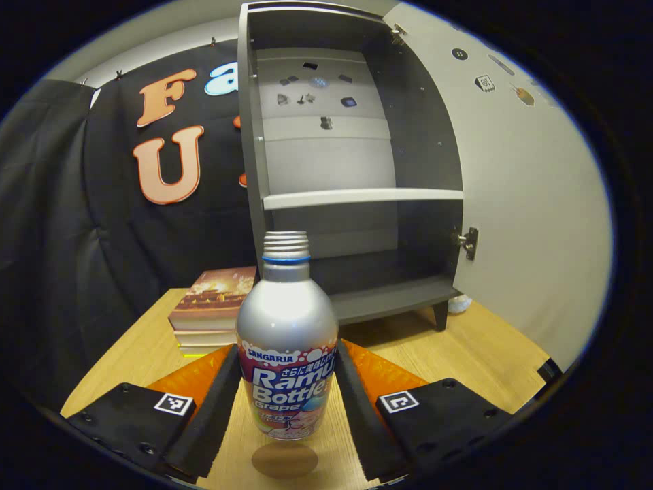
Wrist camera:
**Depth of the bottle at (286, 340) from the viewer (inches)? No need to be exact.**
approx. 4 inches

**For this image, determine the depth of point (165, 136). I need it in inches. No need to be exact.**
approx. 22 inches

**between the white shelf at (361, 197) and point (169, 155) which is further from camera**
point (169, 155)

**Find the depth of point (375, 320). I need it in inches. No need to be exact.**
approx. 19 inches

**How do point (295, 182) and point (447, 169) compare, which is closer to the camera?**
point (447, 169)

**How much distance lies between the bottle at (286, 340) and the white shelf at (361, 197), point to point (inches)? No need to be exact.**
approx. 9 inches

